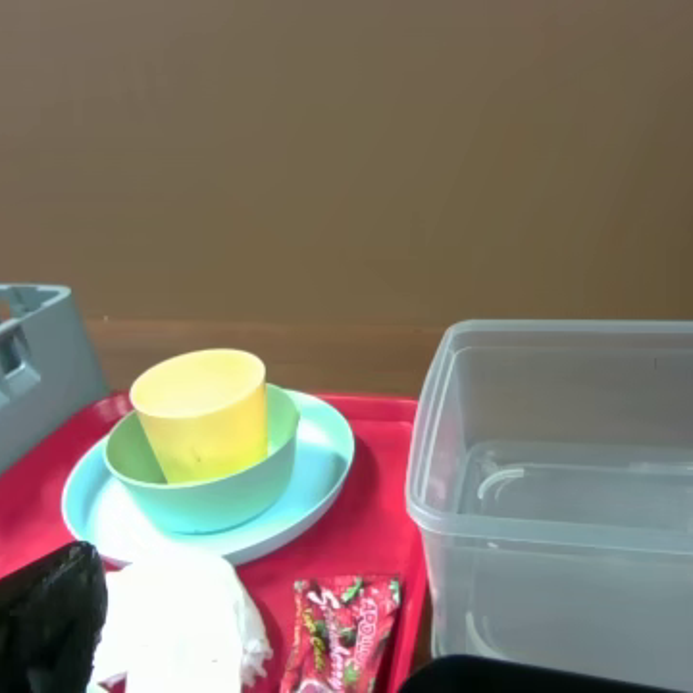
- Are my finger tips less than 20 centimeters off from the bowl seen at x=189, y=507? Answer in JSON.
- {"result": false}
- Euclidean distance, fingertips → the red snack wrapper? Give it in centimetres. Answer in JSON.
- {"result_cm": 23.5}
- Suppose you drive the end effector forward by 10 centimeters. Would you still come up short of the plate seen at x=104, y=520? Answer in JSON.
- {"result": true}
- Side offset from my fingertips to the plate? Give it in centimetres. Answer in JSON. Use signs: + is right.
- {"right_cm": -18.5}
